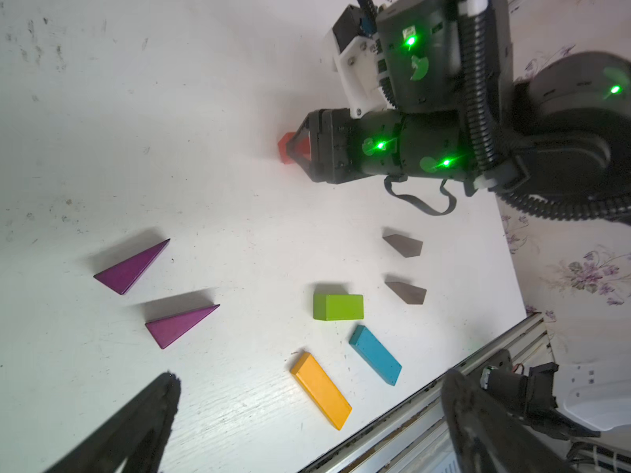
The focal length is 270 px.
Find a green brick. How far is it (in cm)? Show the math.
Location: (332, 307)
Edges: (313, 307), (363, 307)
Size in the image = 363 − 313 = 50 px
Physical size ≈ 6.6 cm
Distance = focal length × physical size ÷ size in the image = 270 × 6.6 ÷ 50 = 35.6 cm
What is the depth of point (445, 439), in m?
0.425
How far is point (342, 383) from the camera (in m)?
0.350
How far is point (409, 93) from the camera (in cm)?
17.3
